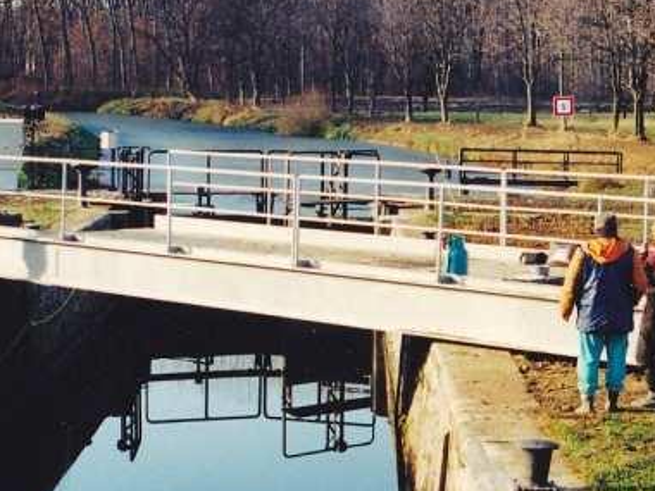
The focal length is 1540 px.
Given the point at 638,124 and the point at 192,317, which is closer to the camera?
the point at 192,317

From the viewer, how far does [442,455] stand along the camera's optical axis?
45.5 ft

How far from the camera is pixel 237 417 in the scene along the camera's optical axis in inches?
931

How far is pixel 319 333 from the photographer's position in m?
29.1

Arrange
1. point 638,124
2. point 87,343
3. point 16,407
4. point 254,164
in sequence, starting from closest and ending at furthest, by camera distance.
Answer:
point 16,407 → point 87,343 → point 254,164 → point 638,124

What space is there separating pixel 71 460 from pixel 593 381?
10024 millimetres

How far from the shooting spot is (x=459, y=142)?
65.4 meters

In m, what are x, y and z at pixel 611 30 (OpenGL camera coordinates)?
(10.43, 7.92, -56.69)

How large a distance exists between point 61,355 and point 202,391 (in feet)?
7.84

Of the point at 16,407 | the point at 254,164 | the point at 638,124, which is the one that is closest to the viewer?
the point at 16,407

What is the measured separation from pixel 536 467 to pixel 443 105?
67.6 m

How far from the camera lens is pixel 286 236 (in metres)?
21.4

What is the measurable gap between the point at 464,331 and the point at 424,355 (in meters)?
2.94

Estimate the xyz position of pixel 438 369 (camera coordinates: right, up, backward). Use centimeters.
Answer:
(112, -125, -1551)

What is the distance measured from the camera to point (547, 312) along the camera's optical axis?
15025 mm

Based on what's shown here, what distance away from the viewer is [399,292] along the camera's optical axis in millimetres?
16140

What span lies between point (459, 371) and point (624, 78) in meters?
62.6

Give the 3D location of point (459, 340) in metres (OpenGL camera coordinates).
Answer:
(1.35, -0.97, -15.79)

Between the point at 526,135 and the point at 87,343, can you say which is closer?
the point at 87,343

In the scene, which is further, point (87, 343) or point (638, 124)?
point (638, 124)

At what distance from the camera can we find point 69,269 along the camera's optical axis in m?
19.3

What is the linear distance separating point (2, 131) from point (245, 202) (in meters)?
7.60

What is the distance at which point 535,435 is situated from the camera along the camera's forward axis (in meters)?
12.1
